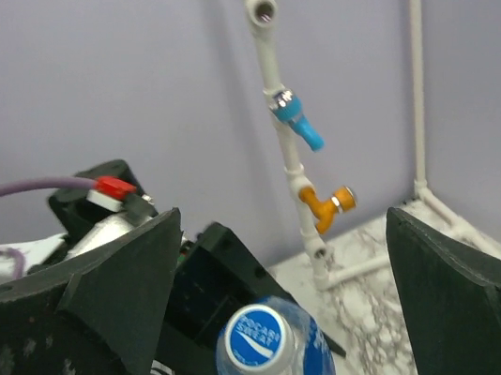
Q1. Assuming grippers parked at each side edge of the image and the closer one picks things up, will the left gripper pick up the orange valve?
1: no 2: yes
A1. 1: no

Q2. If the hand sits mid-frame, which side of it, left or right, has less room to spare because of the orange valve?
1: right 2: left
A2. 1: right

Q3. Would the lens need a shorter focus distance for the orange valve than for the blue-labelled bottle near (271, 345)?
1: yes 2: no
A3. 2: no

